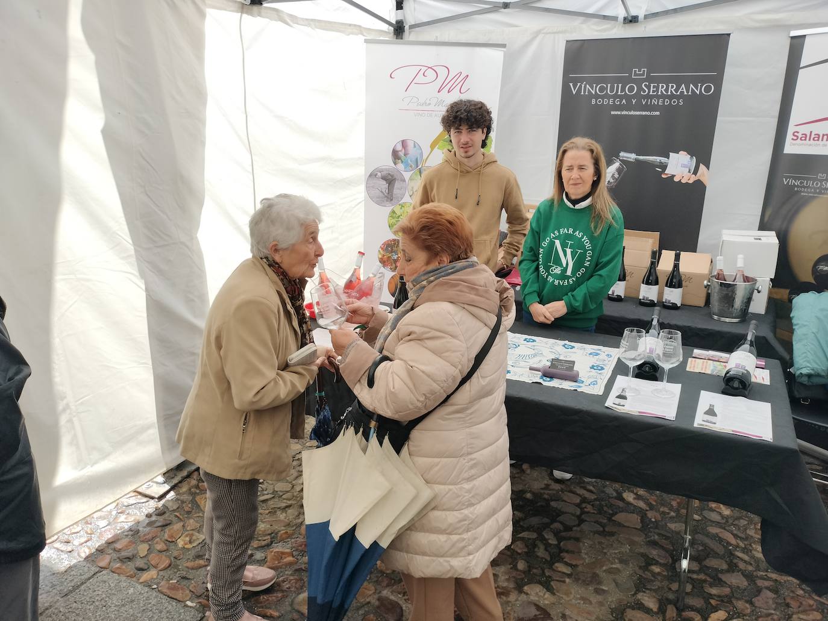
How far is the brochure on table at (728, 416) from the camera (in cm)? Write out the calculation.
Edges: (697, 407), (772, 422)
Actual size ≈ 25.1 cm
Size in the image = sqrt((772 - 697)^2 + (422 - 407)^2) = 76 px
Focal length ≈ 590 px
Distance from the camera = focal length * actual size / size in the image = 590 * 25.1 / 76 = 194.9 cm
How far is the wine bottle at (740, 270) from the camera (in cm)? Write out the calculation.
Edges: (740, 254), (739, 282)
Actual size ≈ 16.2 cm
Size in the image = sqrt((740 - 739)^2 + (282 - 254)^2) = 28 px
Distance from the camera = focal length * actual size / size in the image = 590 * 16.2 / 28 = 341.4 cm
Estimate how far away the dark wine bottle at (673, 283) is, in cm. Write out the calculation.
Edges: (677, 250), (671, 309)
Actual size ≈ 37.6 cm
Size in the image = sqrt((677 - 671)^2 + (309 - 250)^2) = 59 px
Distance from the camera = focal length * actual size / size in the image = 590 * 37.6 / 59 = 376.0 cm
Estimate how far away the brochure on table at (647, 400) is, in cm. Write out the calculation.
Edges: (610, 391), (678, 403)
Actual size ≈ 23.9 cm
Size in the image = sqrt((678 - 610)^2 + (403 - 391)^2) = 69 px
Distance from the camera = focal length * actual size / size in the image = 590 * 23.9 / 69 = 204.4 cm
